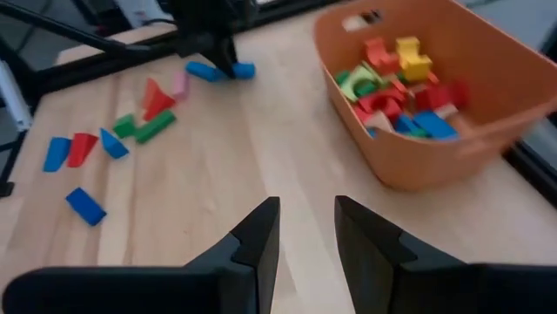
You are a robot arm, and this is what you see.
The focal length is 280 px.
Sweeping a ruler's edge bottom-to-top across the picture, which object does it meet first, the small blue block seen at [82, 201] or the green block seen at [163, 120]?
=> the small blue block
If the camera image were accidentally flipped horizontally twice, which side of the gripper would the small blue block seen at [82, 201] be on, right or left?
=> left
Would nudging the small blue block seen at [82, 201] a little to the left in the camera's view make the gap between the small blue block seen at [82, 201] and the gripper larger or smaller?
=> larger
